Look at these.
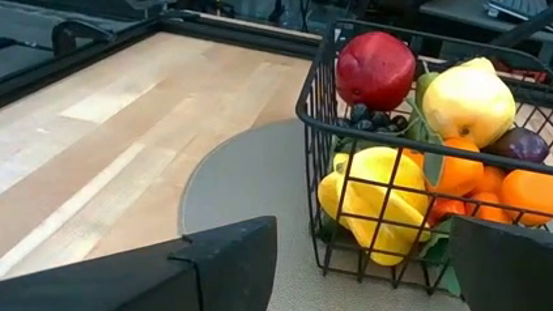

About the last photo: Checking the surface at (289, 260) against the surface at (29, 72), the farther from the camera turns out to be the surface at (29, 72).
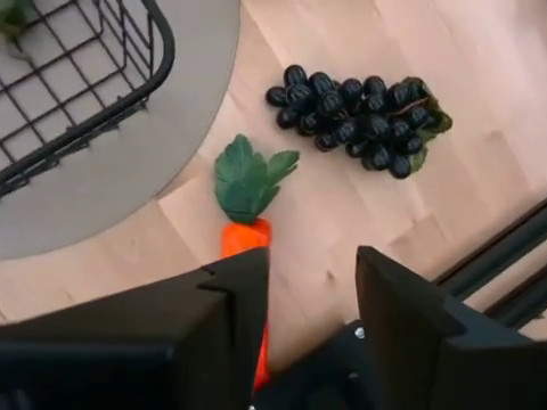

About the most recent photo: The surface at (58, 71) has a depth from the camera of 260 mm.
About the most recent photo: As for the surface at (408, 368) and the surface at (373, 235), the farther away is the surface at (373, 235).
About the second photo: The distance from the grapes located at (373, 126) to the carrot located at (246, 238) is 116 mm.
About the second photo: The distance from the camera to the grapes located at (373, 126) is 254 mm.
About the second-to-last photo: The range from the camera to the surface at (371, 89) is 433 mm.
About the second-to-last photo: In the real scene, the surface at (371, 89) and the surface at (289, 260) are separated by 202 mm, point to point.
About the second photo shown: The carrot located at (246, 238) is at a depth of 259 mm.
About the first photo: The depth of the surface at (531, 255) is 69 mm.
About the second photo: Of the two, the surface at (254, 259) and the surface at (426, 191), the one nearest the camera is the surface at (254, 259).
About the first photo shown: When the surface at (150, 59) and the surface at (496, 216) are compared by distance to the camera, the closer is the surface at (496, 216).
